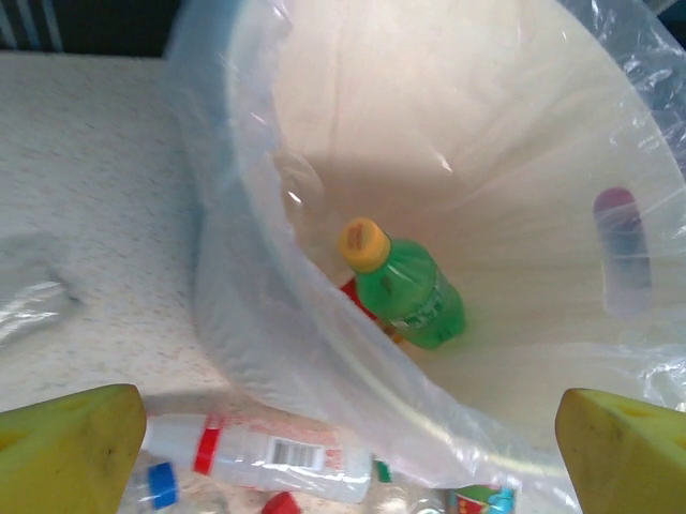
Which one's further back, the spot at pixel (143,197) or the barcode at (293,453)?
Farther: the spot at pixel (143,197)
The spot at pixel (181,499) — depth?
Somewhere near 32.8 centimetres.
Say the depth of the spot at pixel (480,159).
Around 33.1 centimetres.
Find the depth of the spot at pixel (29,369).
Estimated at 32.6 centimetres.
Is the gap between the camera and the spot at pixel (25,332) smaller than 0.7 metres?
Yes
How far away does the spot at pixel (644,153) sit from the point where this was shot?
That's 25.0 centimetres.
